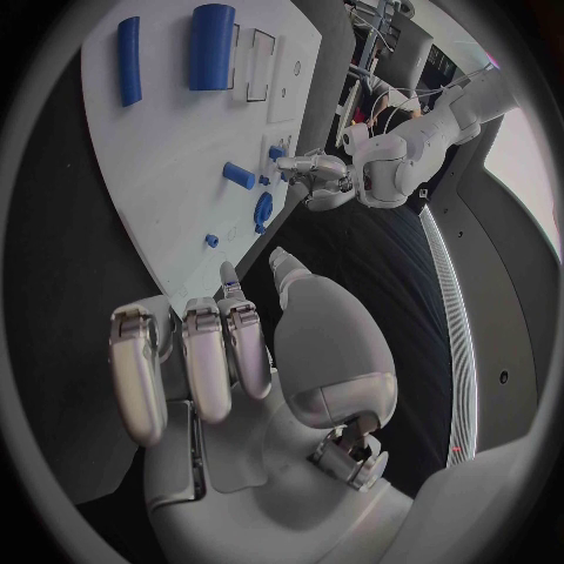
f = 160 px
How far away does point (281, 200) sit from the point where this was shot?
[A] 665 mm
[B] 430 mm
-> B
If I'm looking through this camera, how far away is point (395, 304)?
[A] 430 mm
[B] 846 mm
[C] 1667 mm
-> B
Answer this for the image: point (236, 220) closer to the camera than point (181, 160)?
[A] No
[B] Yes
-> A
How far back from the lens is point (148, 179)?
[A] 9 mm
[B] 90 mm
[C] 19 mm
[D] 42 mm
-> B
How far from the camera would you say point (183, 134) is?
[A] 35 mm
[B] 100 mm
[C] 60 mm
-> B
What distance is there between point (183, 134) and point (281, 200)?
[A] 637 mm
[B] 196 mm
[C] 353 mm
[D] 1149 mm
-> C
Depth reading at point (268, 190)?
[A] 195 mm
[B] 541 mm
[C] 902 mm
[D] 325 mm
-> D
